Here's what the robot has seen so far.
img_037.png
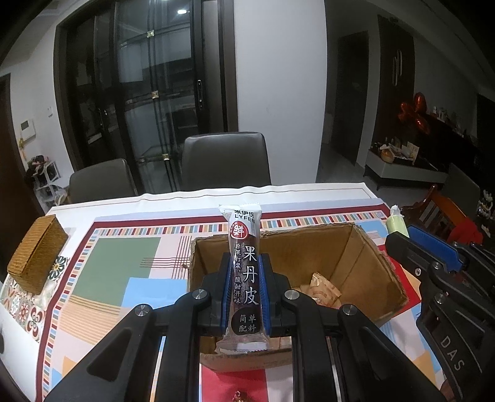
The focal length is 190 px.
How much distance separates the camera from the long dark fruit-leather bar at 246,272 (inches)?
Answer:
4.3 in
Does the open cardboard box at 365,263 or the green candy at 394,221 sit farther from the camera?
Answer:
the open cardboard box
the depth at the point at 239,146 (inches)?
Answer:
31.2 in
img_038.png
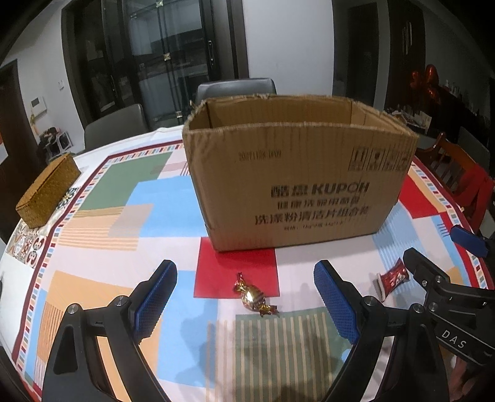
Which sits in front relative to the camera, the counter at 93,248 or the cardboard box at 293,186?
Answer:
the cardboard box
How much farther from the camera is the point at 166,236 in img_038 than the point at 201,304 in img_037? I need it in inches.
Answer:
7.4 in
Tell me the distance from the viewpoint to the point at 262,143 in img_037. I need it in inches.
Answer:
31.2 in
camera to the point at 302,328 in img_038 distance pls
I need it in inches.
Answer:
6.4 in
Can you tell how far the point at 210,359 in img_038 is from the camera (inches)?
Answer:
5.7 in
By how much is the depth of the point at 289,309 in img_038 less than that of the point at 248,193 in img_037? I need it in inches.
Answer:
16.2 in
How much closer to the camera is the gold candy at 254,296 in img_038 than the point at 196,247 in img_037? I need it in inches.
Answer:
2.1 in
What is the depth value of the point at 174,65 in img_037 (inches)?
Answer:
37.8 in
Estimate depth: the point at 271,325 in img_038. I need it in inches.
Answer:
6.6 in
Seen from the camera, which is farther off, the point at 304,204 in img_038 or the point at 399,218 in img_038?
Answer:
the point at 399,218 in img_038
